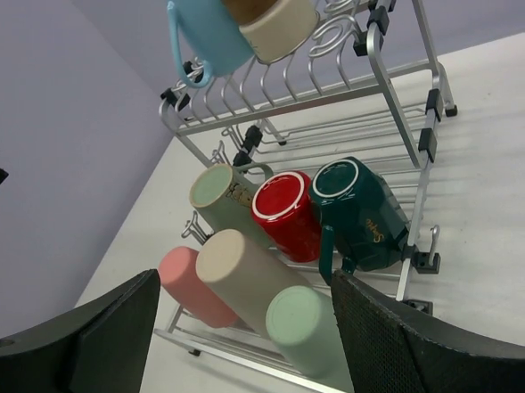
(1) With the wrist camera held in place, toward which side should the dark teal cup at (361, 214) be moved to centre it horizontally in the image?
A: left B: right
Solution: A
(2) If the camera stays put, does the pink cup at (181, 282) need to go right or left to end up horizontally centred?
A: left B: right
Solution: B
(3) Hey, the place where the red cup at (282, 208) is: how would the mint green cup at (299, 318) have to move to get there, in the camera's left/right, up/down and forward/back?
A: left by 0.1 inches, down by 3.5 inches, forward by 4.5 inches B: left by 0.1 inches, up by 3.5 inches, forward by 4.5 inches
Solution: B
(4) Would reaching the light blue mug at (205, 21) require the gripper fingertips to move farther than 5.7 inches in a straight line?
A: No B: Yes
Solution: B
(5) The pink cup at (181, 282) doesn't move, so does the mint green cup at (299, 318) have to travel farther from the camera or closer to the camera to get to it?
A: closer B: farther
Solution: B
